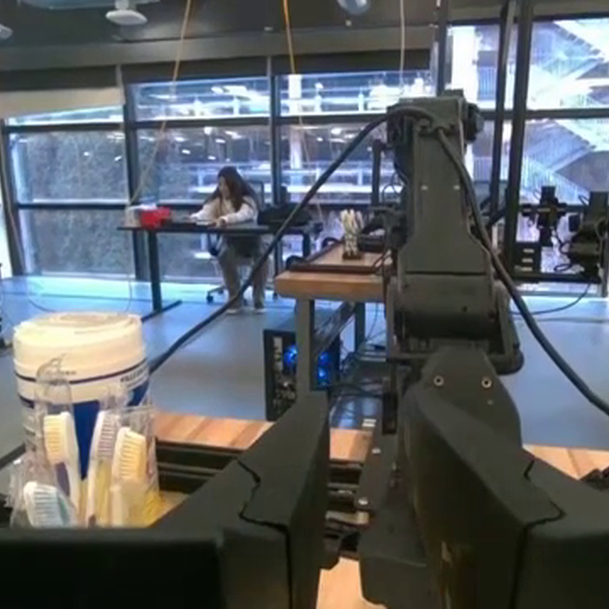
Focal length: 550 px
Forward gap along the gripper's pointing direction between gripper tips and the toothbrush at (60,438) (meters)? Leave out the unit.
0.185

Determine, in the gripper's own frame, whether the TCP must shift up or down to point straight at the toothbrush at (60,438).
down

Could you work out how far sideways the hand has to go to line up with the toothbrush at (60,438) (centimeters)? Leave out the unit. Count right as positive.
-16.8

